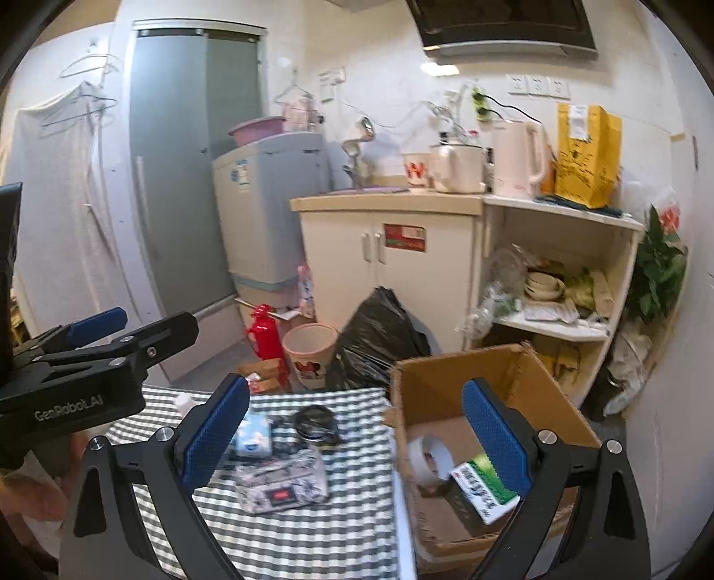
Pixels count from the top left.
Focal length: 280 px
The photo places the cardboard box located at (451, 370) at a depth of 39.3 cm.
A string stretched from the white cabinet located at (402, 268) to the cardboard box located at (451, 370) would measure 53.4 cm.
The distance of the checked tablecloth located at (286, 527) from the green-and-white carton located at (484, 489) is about 24.8 cm.
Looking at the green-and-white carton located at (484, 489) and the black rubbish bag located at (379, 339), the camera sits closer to the green-and-white carton.
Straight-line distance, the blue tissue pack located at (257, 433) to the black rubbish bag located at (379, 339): 57.2 cm.
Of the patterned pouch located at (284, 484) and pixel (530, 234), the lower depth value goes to the patterned pouch located at (284, 484).
